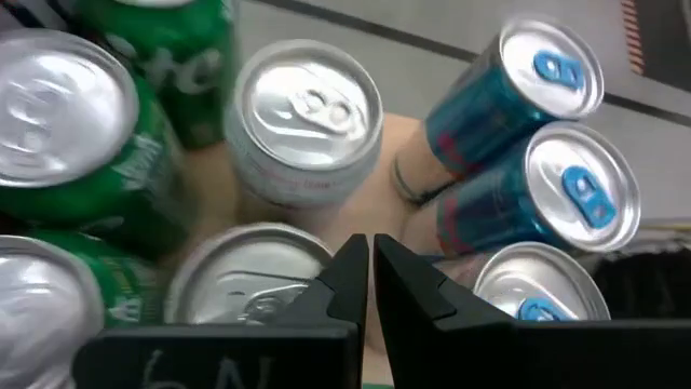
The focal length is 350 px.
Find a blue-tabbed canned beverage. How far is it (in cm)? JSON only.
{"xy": [531, 85], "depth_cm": 14.3}
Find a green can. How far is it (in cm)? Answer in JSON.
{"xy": [171, 34], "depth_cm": 13.6}
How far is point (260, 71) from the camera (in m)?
0.130
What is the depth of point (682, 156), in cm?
178.5
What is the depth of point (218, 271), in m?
0.105
